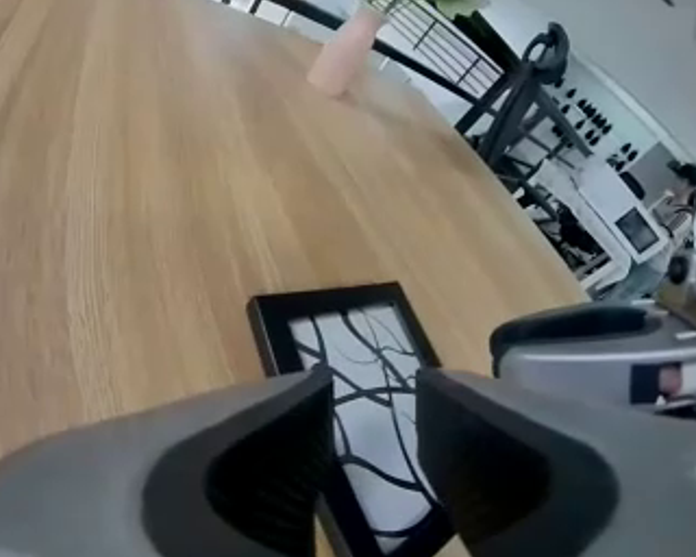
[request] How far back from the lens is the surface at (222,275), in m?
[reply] 0.181 meters
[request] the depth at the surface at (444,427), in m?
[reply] 0.084 meters
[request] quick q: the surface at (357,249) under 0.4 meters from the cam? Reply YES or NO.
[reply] YES
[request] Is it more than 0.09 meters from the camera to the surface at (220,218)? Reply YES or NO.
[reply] YES
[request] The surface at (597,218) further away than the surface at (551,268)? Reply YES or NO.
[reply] YES
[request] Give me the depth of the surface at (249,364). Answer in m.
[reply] 0.164 meters
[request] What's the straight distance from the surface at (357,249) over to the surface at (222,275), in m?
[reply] 0.112 meters
